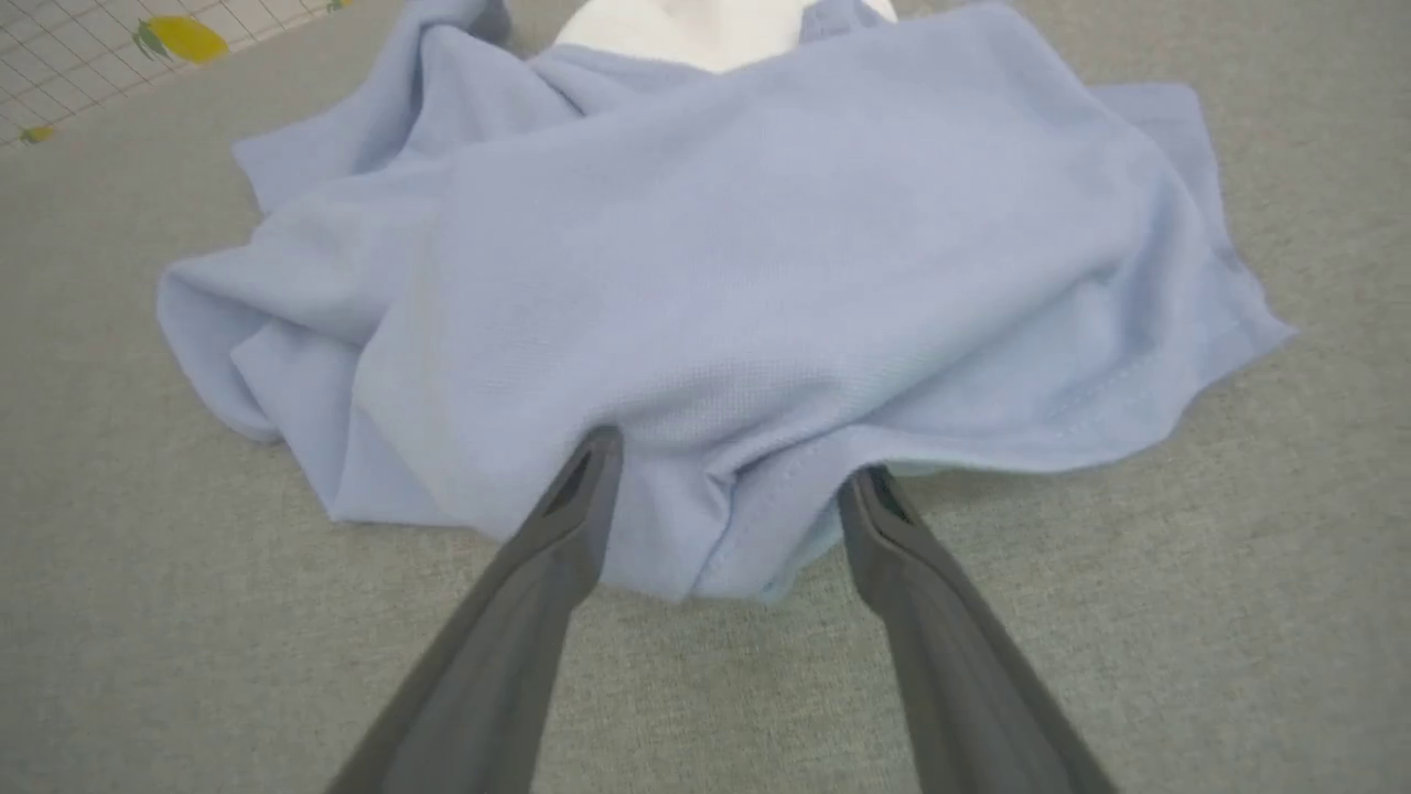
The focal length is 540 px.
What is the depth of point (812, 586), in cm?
13.0
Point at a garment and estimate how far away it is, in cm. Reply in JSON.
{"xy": [749, 288], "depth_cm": 12.0}
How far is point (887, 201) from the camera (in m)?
0.13
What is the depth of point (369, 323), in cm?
16.4
